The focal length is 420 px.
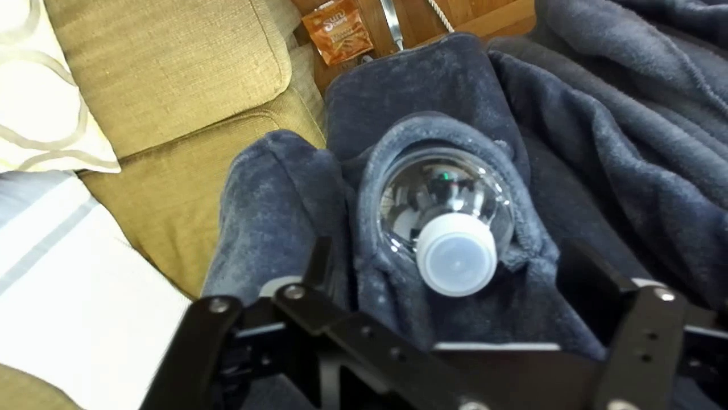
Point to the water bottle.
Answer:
(446, 221)

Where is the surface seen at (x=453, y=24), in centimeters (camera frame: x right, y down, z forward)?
(22.4, -47.0, 107.8)

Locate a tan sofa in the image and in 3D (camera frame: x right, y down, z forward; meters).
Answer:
[170, 62], at (-0.316, -0.232, 0.674)

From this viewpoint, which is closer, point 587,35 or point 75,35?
point 587,35

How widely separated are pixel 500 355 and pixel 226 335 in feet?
0.207

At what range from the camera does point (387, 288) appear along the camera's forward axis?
0.186 m

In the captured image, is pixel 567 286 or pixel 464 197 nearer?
pixel 567 286

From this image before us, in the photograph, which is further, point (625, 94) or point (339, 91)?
point (339, 91)

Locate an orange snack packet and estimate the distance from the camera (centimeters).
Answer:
[338,32], 107.2 centimeters

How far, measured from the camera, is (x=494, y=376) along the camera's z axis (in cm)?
8.7

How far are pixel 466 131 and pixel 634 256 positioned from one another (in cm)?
13.6

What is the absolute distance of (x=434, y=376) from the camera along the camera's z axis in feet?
0.251

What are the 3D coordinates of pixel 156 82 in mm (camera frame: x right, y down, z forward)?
(-348, -205, 691)

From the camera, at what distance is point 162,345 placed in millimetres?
921

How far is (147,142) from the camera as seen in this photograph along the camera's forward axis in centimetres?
75.0

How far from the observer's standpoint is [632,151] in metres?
0.272

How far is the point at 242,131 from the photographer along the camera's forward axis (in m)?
0.754

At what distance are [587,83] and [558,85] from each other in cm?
3.5

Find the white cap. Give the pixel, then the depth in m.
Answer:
[457,256], 0.145 m

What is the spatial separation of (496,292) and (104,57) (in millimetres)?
728

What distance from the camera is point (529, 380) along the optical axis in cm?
8.6
